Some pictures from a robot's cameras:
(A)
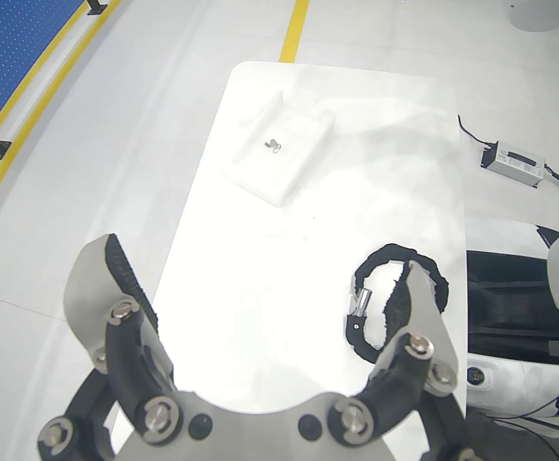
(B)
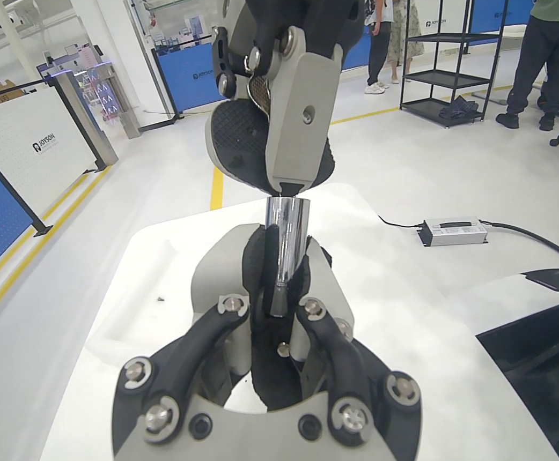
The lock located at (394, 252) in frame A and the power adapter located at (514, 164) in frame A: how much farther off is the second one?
30.4 inches

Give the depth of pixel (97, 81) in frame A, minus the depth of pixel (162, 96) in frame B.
-110.5 inches

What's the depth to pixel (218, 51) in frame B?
4.9 inches

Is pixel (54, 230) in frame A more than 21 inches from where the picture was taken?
Yes

